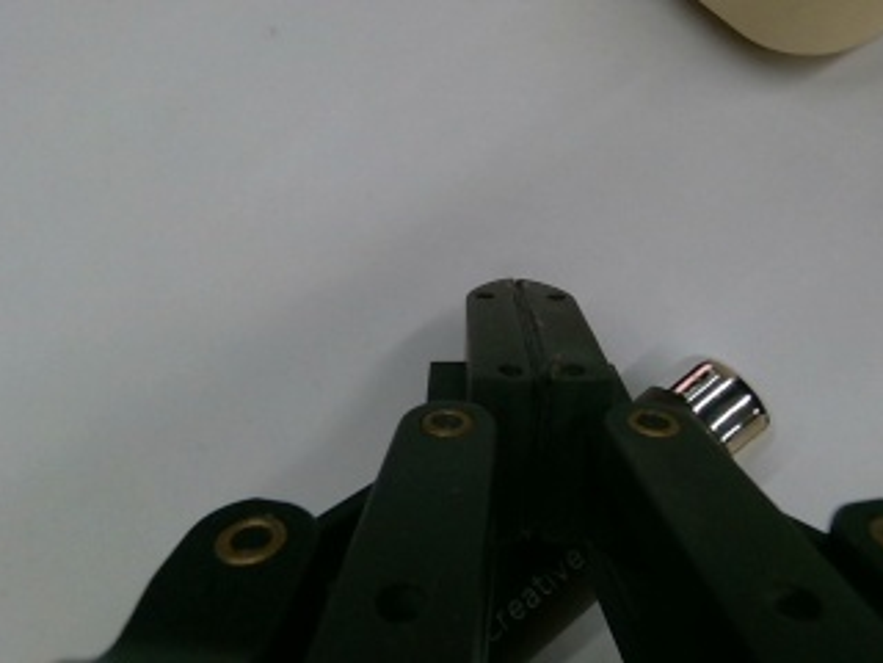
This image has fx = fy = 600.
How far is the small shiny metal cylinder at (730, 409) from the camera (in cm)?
9.9
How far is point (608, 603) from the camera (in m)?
0.076
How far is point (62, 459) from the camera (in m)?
0.112
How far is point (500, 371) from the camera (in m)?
0.080
